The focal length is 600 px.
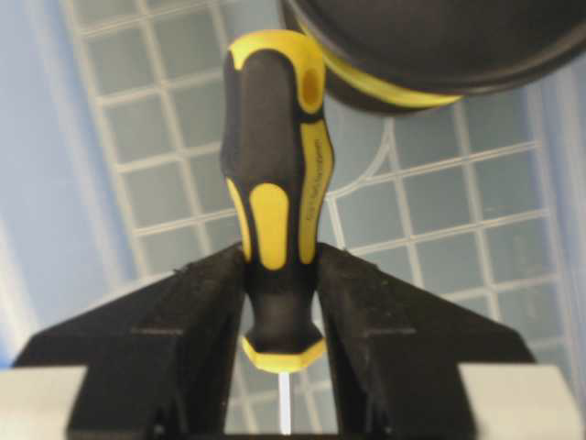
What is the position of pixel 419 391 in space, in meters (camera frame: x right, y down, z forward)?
(0.017, 0.021, 0.078)

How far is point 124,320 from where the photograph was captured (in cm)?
9.5

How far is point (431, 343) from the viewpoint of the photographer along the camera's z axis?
0.086m

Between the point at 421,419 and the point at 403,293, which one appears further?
the point at 403,293

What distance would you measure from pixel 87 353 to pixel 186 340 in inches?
0.56

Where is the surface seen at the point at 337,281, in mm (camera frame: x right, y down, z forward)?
(10, 11, 119)

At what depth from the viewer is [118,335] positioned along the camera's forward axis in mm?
89

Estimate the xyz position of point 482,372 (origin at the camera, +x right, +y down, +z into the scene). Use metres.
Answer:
(0.026, 0.019, 0.079)

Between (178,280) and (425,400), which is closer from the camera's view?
(425,400)

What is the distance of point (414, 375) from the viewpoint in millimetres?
79

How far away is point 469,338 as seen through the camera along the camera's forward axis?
8.7cm

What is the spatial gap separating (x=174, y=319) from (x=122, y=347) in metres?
0.013

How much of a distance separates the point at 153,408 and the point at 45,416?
0.046 ft

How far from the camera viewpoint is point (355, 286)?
11.4 cm

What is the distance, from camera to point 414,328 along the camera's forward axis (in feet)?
0.300

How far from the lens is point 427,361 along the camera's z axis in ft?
0.265

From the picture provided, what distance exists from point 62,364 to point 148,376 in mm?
12

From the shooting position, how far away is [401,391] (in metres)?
0.078

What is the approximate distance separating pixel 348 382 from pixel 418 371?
4.3 centimetres
